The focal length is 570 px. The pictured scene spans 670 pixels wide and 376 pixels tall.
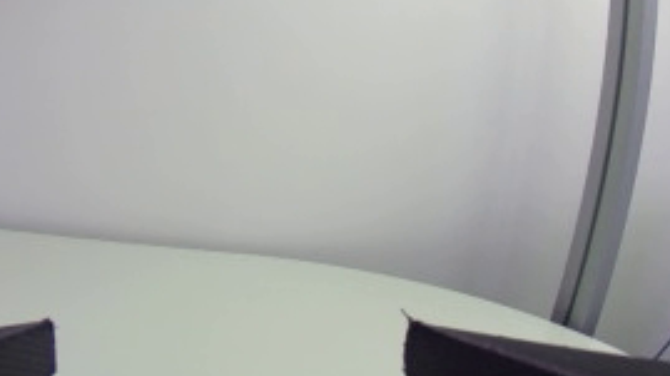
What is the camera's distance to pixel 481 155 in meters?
0.88

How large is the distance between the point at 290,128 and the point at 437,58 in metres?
0.25

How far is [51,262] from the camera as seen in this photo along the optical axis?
0.61m

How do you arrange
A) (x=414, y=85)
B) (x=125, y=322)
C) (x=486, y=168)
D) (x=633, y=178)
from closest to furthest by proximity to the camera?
(x=125, y=322), (x=633, y=178), (x=414, y=85), (x=486, y=168)

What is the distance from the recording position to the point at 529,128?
2.935 feet

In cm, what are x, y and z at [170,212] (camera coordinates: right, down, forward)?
(-22.8, 3.5, 76.7)

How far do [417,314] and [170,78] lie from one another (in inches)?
17.34

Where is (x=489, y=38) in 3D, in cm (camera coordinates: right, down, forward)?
(24.6, -22.9, 84.3)

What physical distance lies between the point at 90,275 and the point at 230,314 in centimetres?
17.4

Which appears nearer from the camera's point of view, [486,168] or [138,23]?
[138,23]

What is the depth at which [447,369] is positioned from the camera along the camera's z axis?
0.10 metres

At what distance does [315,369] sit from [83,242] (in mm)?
389

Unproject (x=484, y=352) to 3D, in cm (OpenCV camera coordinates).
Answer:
(2.4, 2.6, 8.5)

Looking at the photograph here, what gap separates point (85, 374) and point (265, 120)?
0.46 metres

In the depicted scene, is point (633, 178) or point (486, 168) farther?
point (486, 168)

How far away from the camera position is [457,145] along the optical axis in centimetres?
86.4

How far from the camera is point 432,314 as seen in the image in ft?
2.19

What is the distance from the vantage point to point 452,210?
884 millimetres

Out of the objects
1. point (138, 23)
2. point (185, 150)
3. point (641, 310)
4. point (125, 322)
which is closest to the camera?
point (125, 322)

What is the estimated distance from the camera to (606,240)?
2.184 feet

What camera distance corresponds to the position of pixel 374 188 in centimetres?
84.1

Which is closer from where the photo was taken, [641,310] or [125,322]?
[125,322]

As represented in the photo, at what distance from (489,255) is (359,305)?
0.34 meters
